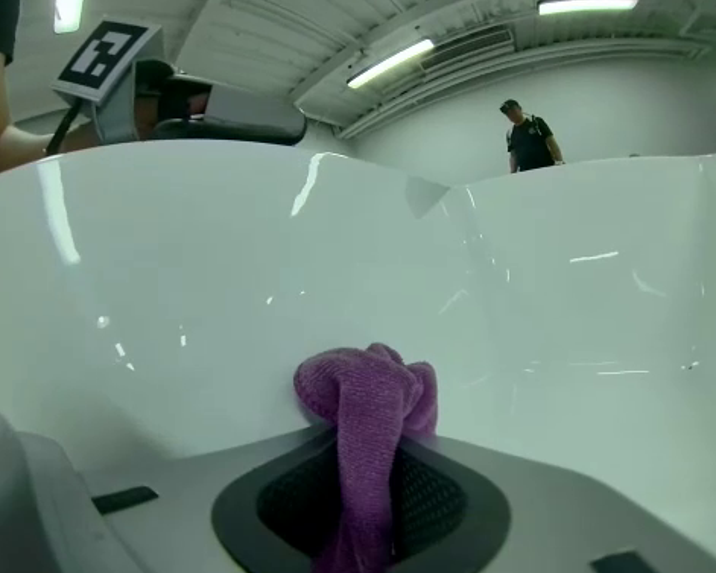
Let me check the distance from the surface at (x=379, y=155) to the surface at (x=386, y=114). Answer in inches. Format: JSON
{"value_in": 28.9}
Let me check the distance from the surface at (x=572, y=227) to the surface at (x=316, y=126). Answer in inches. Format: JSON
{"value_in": 164.4}
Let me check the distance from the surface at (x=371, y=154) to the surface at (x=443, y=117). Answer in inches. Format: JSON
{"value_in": 54.4}
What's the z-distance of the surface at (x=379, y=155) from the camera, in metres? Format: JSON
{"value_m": 3.931}
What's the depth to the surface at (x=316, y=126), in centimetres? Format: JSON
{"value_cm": 351.3}
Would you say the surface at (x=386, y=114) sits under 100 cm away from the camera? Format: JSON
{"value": false}
